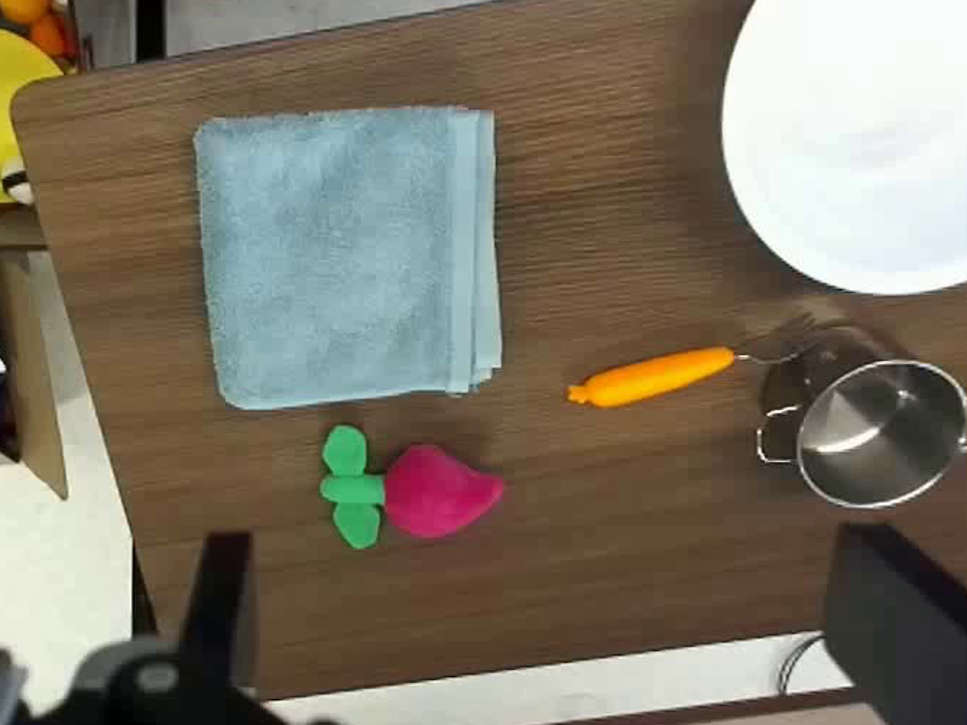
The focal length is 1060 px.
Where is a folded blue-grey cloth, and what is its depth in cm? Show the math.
Position in the image: (350, 257)
Edge pixels: (202, 266), (494, 248)
Apparent size = sqrt((494 - 202)^2 + (266 - 248)^2) = 293 px
Real size: about 17.0 cm
Depth = focal length * real size / apparent size = 1060 * 17.0 / 293 = 61.5 cm
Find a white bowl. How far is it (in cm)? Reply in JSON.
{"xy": [935, 98], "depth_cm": 58.5}
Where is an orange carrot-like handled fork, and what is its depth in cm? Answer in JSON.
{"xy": [654, 377], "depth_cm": 64.7}
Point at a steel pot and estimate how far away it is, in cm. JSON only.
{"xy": [880, 433], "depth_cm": 64.2}
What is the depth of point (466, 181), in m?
0.590
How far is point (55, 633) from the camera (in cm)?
169.7
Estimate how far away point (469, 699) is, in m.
1.707
